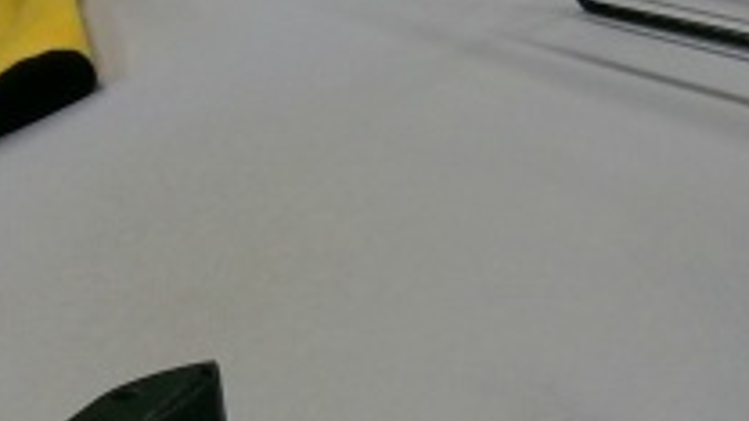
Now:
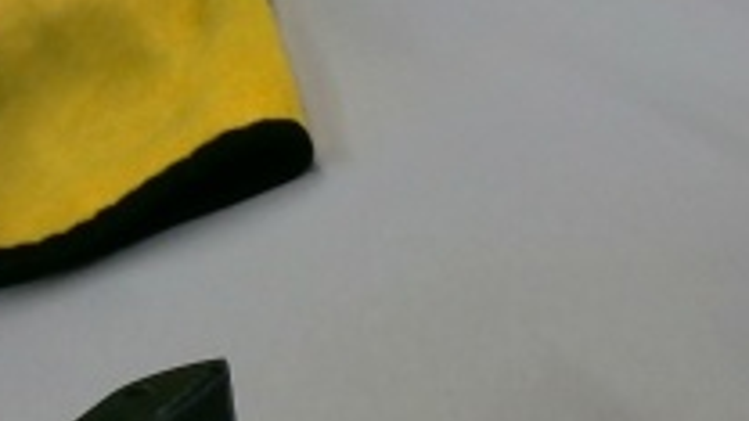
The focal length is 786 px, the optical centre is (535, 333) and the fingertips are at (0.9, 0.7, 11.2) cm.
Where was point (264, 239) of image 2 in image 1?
[58, 133]
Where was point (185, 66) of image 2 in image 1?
[1, 34]
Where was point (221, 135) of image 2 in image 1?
[19, 63]
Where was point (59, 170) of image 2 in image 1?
out of view
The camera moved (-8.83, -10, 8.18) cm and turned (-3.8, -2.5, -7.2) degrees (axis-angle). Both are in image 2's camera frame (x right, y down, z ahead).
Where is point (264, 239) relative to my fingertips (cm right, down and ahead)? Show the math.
Match in image 1: (58, 133)
Lens distortion: small
Without the rotation = (58, 133) rotated by (3.8, 2.5, 7.2) degrees = (126, 26)
Disparity in y = 26 - 239 = -213 px
Pixels from centre = 26 - 333 = -307 px
Depth = (focal length * move down - pixels from centre * move ahead) / disparity = (786 * (-10) - (-307) * 8.18) / (-213) = (-7860 - (-2511.26)) / (-213) = -5348.74 / (-213) = 25.1 cm
Right of the camera = (x - centre x) * depth / focal length = (264 - 535) * 25.1 / 786 = -8.7 cm
Down from the camera = (y - centre y) * depth / focal length = (239 - 333) * 25.1 / 786 = -3.0 cm
From the fingertips = (right, down, depth) - fingertips = (-8.7, -3.0, 25.1) - (0.9, 0.7, 11.2) = (-9.6, -3.7, 13.9) cm
Would the fingertips close on that exact spot? no
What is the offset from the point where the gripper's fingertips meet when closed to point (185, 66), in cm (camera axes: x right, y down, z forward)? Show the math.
Match in image 1: (1, 34)
Lens distortion: small
Without the rotation = (1, 34) rotated by (3.8, 2.5, 7.2) degrees = (79, -81)
Disparity in y = -81 - 66 = -147 px
Pixels from centre = -81 - 333 = -414 px
Depth = (focal length * move down - pixels from centre * move ahead) / disparity = (786 * (-10) - (-414) * 8.18) / (-147) = (-7860 - (-3386.52)) / (-147) = -4473.48 / (-147) = 30.4 cm
Right of the camera = (x - centre x) * depth / focal length = (185 - 535) * 30.4 / 786 = -13.5 cm
Down from the camera = (y - centre y) * depth / focal length = (66 - 333) * 30.4 / 786 = -10.3 cm
From the fingertips = (right, down, depth) - fingertips = (-13.5, -10.3, 30.4) - (0.9, 0.7, 11.2) = (-14.4, -11.0, 19.2) cm
Would the fingertips close on that exact spot? no
